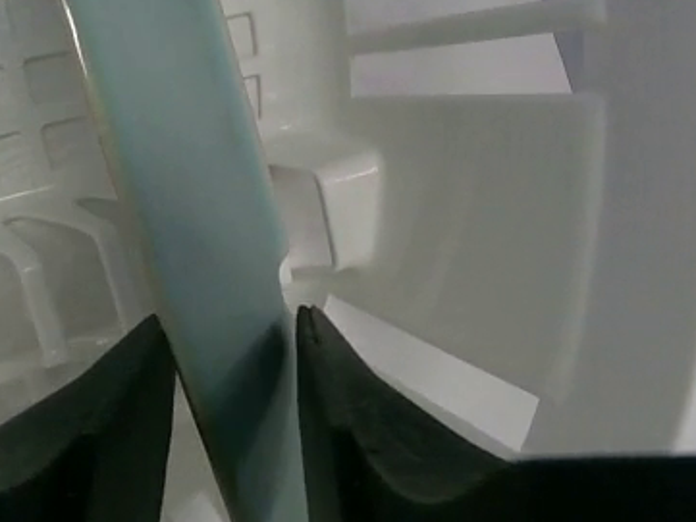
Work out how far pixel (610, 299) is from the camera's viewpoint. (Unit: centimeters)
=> 18.9
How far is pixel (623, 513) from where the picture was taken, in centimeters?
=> 3.4
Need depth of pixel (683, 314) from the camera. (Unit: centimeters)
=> 17.5
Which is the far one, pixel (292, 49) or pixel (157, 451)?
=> pixel (292, 49)
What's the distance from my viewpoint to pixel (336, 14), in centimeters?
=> 25.3
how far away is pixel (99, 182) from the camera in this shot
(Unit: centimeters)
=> 24.9
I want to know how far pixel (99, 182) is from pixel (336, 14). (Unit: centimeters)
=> 9.8
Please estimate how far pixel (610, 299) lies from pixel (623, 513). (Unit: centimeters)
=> 16.3
